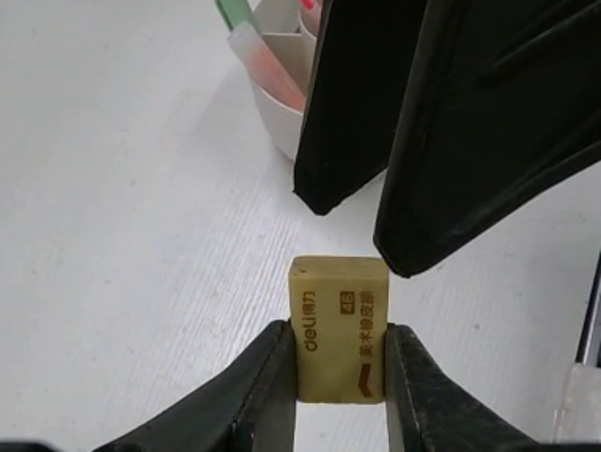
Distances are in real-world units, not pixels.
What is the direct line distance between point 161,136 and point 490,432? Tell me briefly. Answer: As the crow flies, point 161,136 to point 490,432 is 49.7 cm.
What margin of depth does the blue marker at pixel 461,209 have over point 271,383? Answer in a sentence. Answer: I can't answer that: there isn't a blue marker in the photo.
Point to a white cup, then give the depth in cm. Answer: 274,118, 45.8 cm
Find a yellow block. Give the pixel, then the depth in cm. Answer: 339,329, 13.5 cm
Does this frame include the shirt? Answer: No
